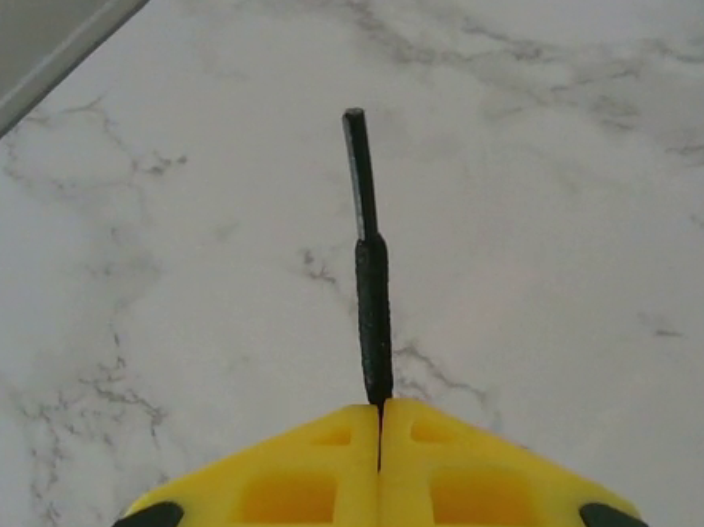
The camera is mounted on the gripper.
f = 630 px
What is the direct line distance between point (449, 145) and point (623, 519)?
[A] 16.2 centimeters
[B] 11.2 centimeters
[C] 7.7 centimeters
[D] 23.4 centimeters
A
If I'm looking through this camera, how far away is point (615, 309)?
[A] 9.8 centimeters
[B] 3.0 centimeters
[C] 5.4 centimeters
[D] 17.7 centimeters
D
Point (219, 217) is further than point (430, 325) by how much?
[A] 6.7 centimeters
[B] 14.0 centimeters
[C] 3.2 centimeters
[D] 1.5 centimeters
C
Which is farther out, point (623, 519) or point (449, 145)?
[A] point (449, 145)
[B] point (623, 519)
A
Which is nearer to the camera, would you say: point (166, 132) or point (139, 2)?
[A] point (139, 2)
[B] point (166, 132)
B
